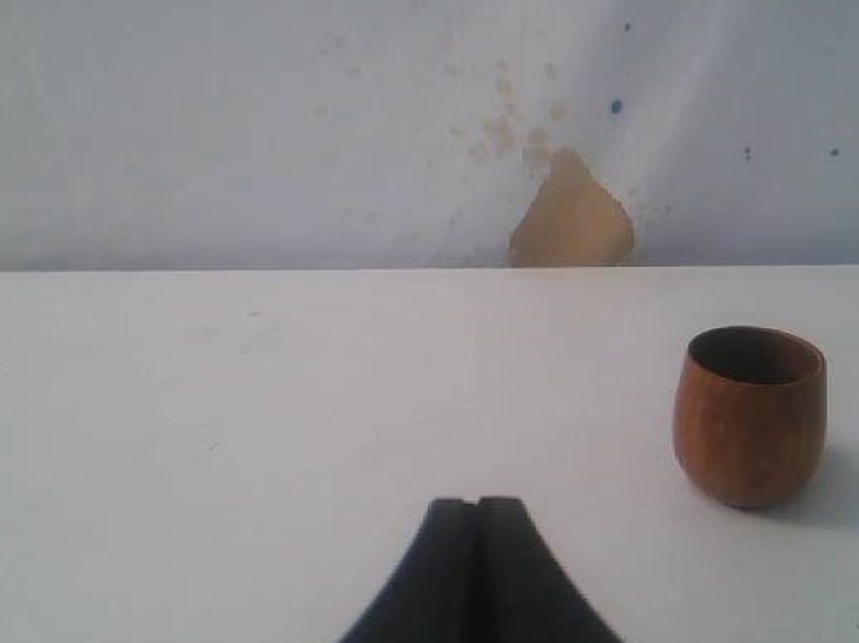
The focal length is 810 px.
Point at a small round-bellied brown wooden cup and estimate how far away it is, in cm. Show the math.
Pixel: (750, 403)
Edges: (750, 327), (750, 507)
Size in pixels = 507 - 327 = 180 px
Real size ≈ 9.2 cm
Depth = focal length * real size / size in pixels = 810 * 9.2 / 180 = 41.4 cm
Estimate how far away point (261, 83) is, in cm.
64.7
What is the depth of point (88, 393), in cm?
54.8
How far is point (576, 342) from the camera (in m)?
0.578
